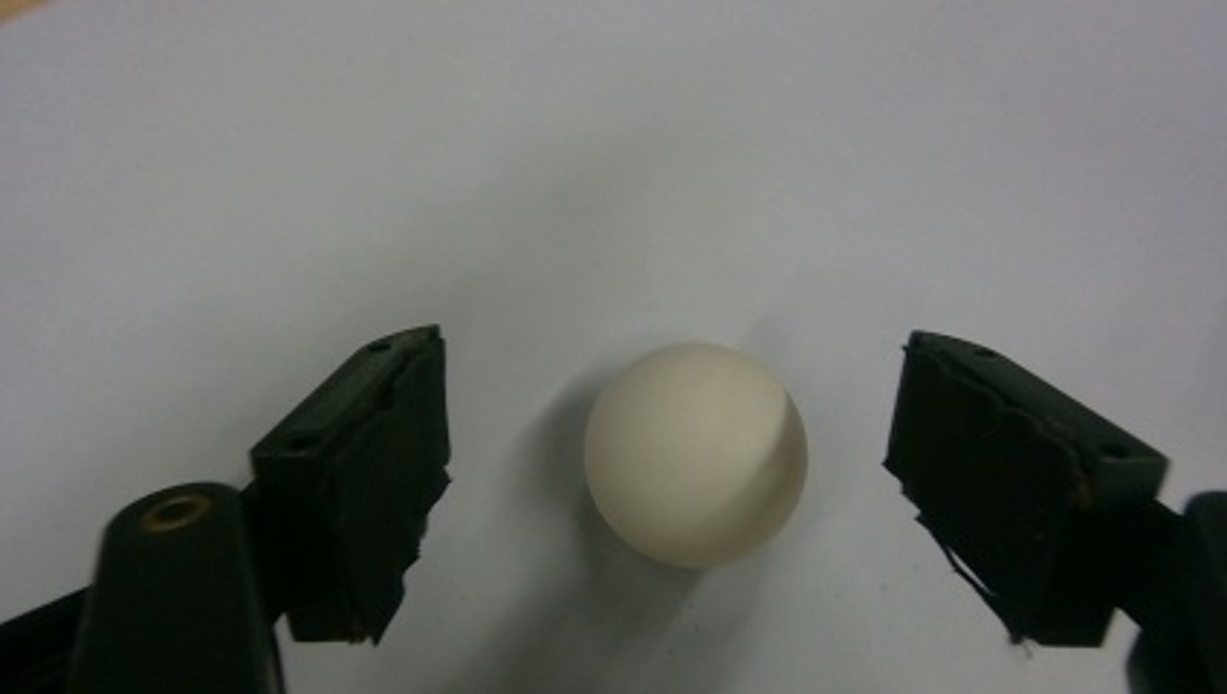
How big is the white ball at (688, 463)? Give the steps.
Physical span ≈ 3.8 cm
Edges: (617, 535), (774, 378)
Apparent span = √((774 - 617)² + (535 - 378)²) = 222 px
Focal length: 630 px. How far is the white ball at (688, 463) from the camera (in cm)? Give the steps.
Distance from the camera = focal length × physical span / apparent span = 630 × 3.8 / 222 = 10.8 cm
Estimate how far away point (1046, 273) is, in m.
0.168
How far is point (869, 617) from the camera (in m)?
0.127
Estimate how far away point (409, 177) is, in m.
0.155
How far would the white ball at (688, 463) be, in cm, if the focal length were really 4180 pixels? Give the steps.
Distance from the camera = focal length × physical span / apparent span = 4180 × 3.8 / 222 = 71.5 cm
